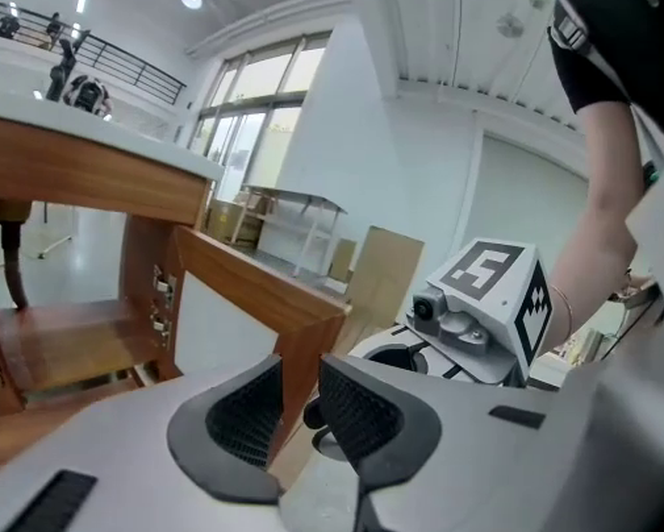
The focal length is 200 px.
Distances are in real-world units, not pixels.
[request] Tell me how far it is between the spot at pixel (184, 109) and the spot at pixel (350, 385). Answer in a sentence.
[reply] distance from the spot at pixel (184, 109) to the spot at pixel (350, 385) is roughly 6355 mm
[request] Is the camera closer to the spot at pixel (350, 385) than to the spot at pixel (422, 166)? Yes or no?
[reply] yes
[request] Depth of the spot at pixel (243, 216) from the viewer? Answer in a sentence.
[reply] The spot at pixel (243, 216) is at a depth of 2133 mm.
